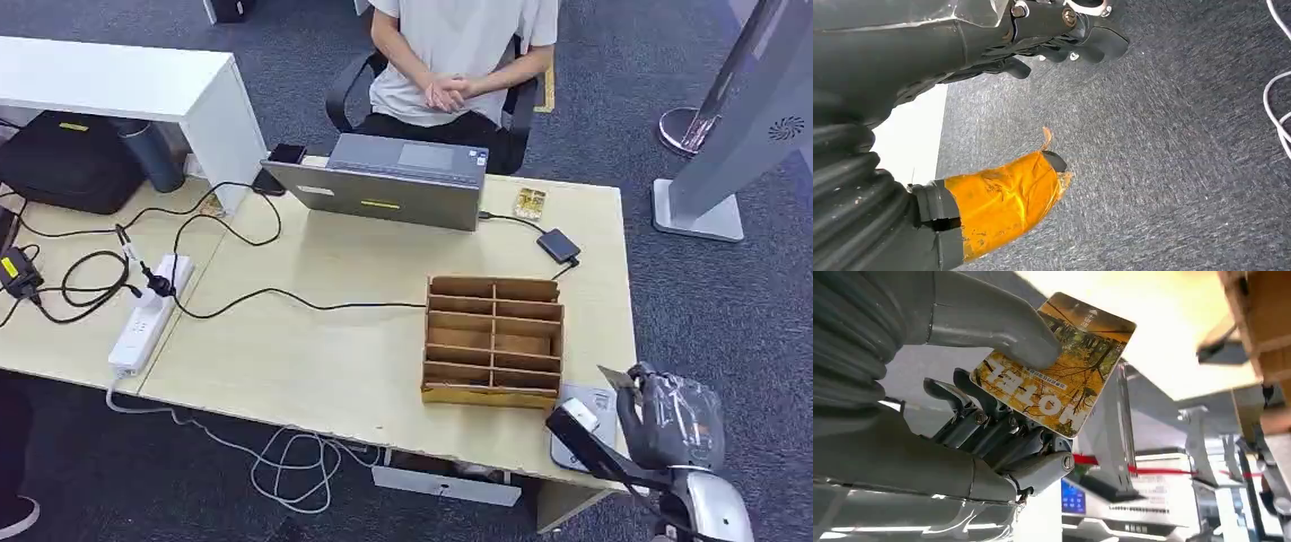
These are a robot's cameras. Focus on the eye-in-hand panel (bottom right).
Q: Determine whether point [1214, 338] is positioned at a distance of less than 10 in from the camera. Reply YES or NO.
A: NO
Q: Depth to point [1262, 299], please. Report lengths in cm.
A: 15.4 cm
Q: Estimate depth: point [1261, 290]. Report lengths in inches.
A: 6.1 in
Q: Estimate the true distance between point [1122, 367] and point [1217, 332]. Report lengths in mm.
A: 1839 mm
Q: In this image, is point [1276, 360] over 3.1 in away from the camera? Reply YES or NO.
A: YES
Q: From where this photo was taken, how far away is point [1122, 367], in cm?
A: 212.7 cm
